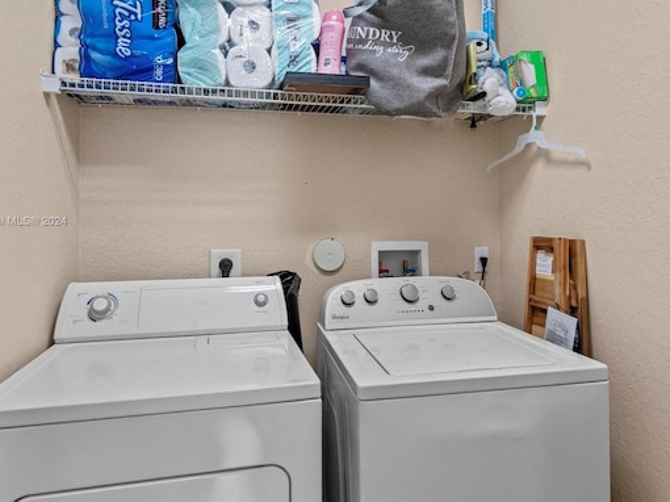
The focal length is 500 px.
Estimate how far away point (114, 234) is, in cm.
160.1
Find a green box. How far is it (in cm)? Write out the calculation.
Location: (527, 76)
Opposite edges: (516, 53), (536, 100)
Apparent size = sqrt((536 - 516)^2 + (100 - 53)^2) = 51 px
Physical size ≈ 15.9 cm
Distance = focal length * physical size / apparent size = 500 * 15.9 / 51 = 155.9 cm
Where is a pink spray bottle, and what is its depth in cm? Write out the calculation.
Location: (331, 42)
Opposite edges: (327, 74), (334, 11)
Apparent size = sqrt((334 - 327)^2 + (74 - 11)^2) = 63 px
Physical size ≈ 18.9 cm
Distance = focal length * physical size / apparent size = 500 * 18.9 / 63 = 150.0 cm
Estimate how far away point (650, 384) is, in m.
1.223
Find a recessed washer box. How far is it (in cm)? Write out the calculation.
Location: (400, 259)
Opposite edges: (372, 259), (428, 259)
Apparent size = 428 - 372 = 56 px
Physical size ≈ 20.3 cm
Distance = focal length * physical size / apparent size = 500 * 20.3 / 56 = 181.2 cm
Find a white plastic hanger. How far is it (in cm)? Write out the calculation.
Location: (539, 142)
Opposite edges: (489, 164), (583, 150)
Apparent size = sqrt((583 - 489)^2 + (164 - 150)^2) = 95 px
Physical size ≈ 30.3 cm
Distance = focal length * physical size / apparent size = 500 * 30.3 / 95 = 159.5 cm
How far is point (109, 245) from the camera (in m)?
1.597
